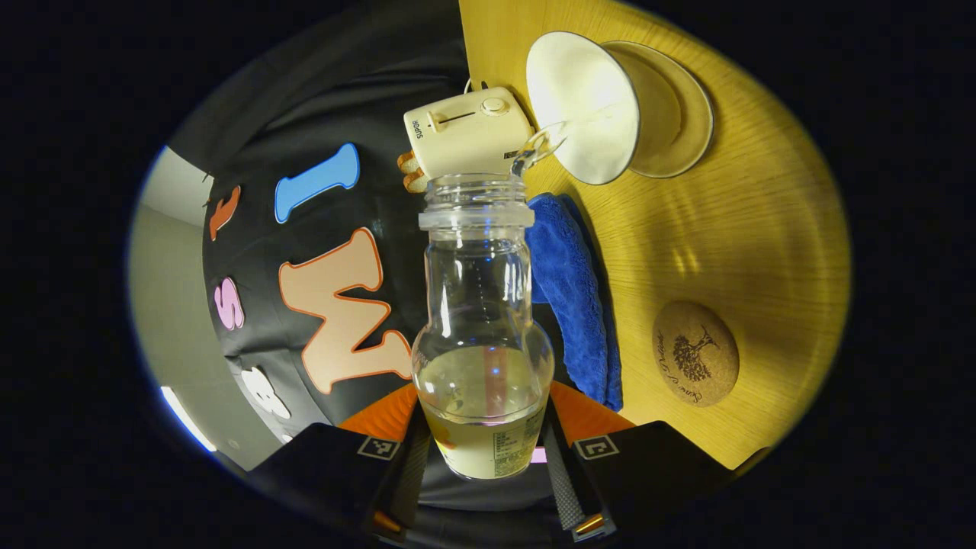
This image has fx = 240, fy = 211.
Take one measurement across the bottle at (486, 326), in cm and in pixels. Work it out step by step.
Actual span ≈ 4.7 cm
Edge pixels: (425, 326), (539, 326)
Span in the image = 539 − 425 = 114 px
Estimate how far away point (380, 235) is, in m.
0.544
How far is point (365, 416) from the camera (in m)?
0.088
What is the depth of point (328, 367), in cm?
51.2
